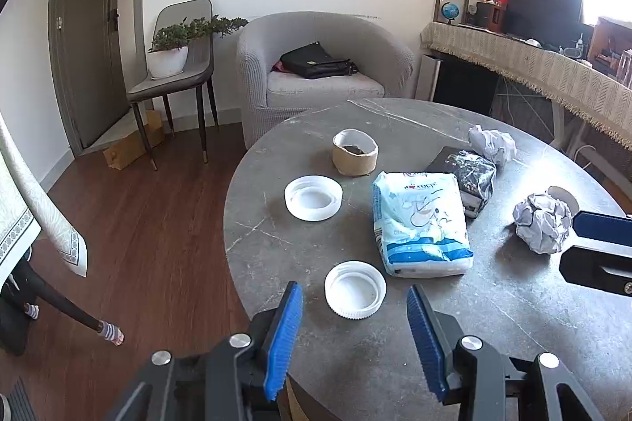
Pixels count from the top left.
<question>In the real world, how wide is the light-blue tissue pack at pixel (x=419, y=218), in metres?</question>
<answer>About 0.056 m.</answer>
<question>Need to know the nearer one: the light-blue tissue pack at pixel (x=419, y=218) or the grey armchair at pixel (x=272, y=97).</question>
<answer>The light-blue tissue pack.</answer>
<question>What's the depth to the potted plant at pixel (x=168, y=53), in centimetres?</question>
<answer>About 85.5 cm.</answer>
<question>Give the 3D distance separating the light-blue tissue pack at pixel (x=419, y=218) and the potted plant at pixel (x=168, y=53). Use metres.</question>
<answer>About 1.340 m.</answer>
